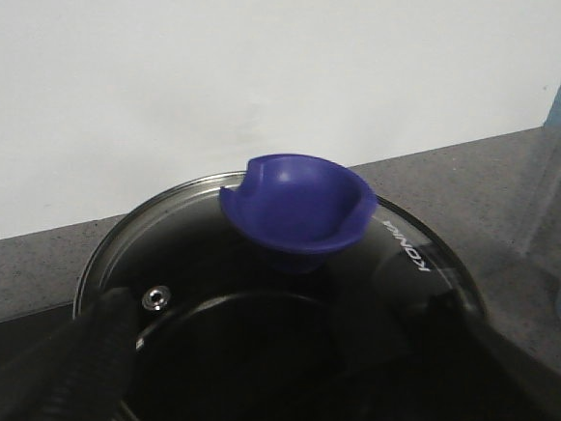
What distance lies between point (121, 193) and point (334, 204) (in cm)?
30.7

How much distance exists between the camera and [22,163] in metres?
0.39

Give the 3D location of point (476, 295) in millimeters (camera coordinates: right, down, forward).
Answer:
(86, 37, 212)

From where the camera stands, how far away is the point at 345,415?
156 millimetres

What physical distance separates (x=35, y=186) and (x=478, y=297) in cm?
35.8

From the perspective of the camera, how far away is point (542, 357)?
0.38 meters

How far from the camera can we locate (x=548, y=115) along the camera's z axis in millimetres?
713

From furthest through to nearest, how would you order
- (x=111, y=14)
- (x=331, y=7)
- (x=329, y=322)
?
(x=331, y=7) > (x=111, y=14) > (x=329, y=322)

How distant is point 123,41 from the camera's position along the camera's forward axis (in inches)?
14.55

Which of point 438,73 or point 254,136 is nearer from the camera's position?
point 254,136

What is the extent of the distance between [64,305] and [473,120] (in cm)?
53.4

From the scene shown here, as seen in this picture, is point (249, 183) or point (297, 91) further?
point (297, 91)

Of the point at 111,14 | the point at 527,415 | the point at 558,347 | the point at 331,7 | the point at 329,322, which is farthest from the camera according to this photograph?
the point at 331,7

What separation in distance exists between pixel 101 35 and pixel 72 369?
0.34 metres

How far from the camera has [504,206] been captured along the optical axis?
1.787 feet

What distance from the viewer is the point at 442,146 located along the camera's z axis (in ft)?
2.10

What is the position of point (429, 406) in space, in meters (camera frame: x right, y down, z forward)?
(0.033, 0.044, 0.109)

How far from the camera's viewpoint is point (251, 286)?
19.4cm

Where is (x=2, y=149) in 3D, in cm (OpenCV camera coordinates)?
(-21.8, -4.8, 37.6)

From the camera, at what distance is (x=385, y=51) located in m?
0.50

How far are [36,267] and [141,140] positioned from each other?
136 millimetres

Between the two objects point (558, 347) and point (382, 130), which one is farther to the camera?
point (382, 130)

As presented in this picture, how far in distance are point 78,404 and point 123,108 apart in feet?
1.16
